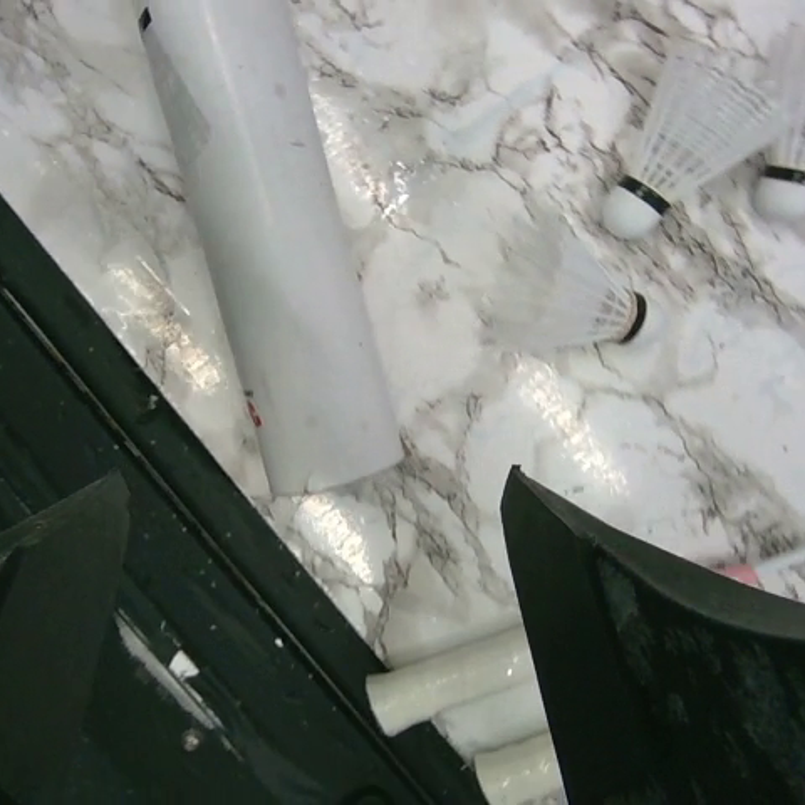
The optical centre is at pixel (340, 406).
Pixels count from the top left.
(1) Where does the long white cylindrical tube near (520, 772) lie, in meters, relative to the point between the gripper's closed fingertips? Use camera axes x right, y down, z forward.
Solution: (0.101, 0.173, 0.195)
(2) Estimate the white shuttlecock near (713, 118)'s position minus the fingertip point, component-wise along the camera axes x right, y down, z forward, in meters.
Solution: (0.168, -0.145, 0.134)
